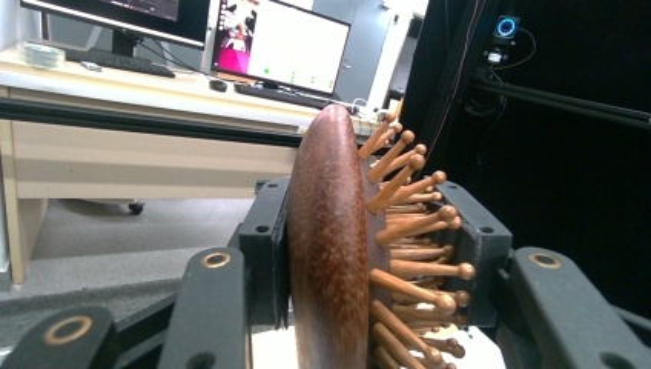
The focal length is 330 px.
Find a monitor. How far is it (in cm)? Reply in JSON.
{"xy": [278, 42], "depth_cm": 152.7}
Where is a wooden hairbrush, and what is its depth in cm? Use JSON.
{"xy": [349, 274], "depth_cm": 6.9}
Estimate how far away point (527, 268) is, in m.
0.069
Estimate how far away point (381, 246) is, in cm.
9.0
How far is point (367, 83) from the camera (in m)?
4.802
